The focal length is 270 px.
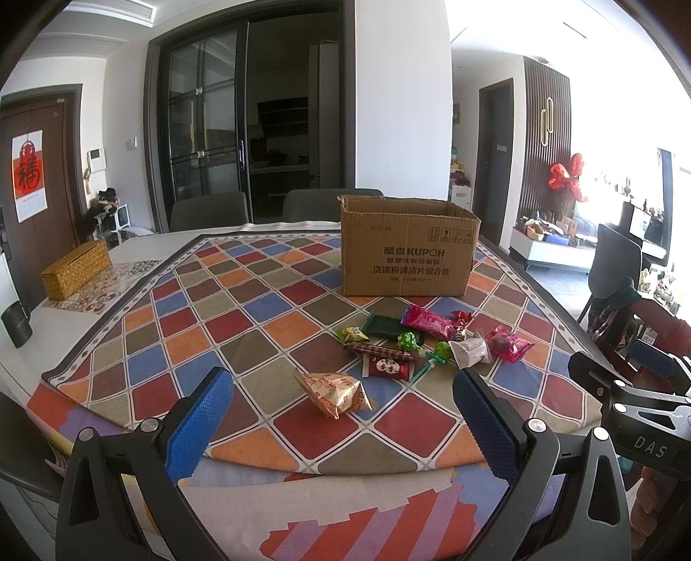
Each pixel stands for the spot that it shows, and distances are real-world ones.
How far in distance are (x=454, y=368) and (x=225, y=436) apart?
0.936 feet

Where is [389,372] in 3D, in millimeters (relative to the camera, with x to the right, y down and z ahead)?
(51, 106, 294)

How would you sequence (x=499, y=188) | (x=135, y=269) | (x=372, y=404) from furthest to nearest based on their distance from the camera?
(x=499, y=188)
(x=135, y=269)
(x=372, y=404)

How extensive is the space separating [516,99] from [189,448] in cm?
324.9

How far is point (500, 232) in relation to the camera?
2.826 metres

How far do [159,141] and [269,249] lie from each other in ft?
5.706

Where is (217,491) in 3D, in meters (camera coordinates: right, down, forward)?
(-0.115, 0.188, 0.162)

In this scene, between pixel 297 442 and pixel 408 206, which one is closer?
pixel 297 442

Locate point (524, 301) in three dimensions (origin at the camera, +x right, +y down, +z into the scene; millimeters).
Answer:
(366, 37, 453)

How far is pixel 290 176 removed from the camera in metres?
3.311

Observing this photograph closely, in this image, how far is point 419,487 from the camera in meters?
0.175

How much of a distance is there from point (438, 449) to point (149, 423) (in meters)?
0.244

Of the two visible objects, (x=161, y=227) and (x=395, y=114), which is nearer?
(x=395, y=114)

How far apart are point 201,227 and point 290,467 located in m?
1.042

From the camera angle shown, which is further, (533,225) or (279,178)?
(279,178)

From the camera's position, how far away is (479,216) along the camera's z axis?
133.93 inches

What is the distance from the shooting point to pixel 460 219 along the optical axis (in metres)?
0.391

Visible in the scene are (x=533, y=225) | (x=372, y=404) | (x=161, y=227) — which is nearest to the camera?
(x=372, y=404)

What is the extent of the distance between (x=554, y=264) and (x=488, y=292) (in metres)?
2.436

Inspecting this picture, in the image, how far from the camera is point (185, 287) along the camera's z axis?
501mm

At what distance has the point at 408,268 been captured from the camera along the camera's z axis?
43.5 centimetres

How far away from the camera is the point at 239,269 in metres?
0.578

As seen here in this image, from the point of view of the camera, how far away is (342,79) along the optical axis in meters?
1.299
